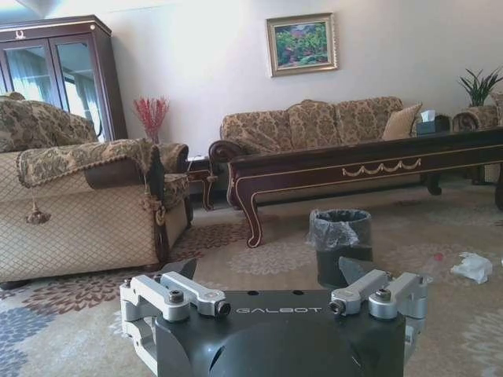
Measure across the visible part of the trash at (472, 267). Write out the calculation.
True span ≈ 8.6 cm
Edges: (468, 277), (478, 255)
Span in the image = √((478 − 468)² + (277 − 255)²) = 24 px
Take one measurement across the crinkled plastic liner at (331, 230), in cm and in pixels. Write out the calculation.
True span ≈ 22.1 cm
Edges: (310, 230), (370, 230)
Span in the image = 370 − 310 = 60 px
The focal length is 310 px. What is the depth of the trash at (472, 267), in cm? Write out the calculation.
Depth = focal length × true span / span in the image = 310 × 8.6 / 24 = 111.1 cm
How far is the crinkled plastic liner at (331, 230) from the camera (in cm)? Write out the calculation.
Depth = focal length × true span / span in the image = 310 × 22.1 / 60 = 114.2 cm
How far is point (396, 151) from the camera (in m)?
1.721
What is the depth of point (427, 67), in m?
3.692
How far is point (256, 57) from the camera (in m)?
3.605
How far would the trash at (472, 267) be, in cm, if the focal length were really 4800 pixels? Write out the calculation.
Depth = focal length × true span / span in the image = 4800 × 8.6 / 24 = 1720.0 cm
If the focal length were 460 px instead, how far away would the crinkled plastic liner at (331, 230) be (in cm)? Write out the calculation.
Depth = focal length × true span / span in the image = 460 × 22.1 / 60 = 169.4 cm
